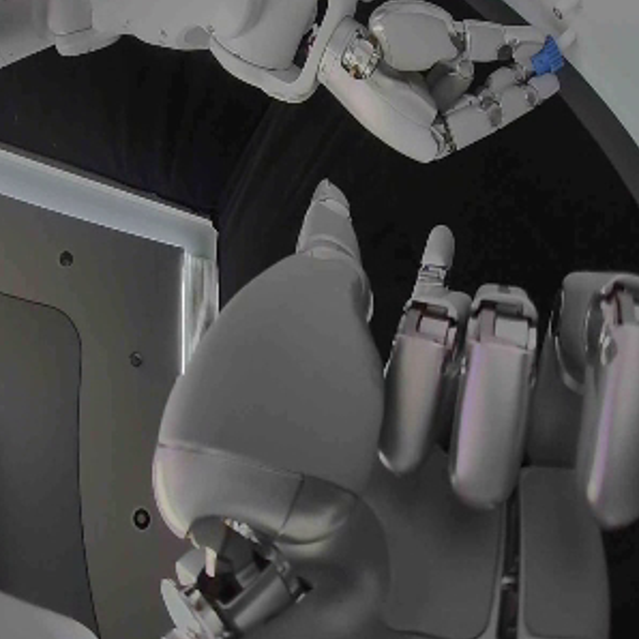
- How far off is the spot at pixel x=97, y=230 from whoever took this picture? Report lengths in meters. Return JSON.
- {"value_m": 1.397}
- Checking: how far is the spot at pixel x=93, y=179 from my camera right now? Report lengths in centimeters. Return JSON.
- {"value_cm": 136.7}
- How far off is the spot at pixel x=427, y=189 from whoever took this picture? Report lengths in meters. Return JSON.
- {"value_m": 0.544}
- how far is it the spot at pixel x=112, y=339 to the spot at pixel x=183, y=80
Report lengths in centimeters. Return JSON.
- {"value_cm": 106.5}
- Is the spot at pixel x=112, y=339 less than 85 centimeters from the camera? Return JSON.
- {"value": false}
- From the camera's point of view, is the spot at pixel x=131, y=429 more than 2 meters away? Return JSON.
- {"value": false}
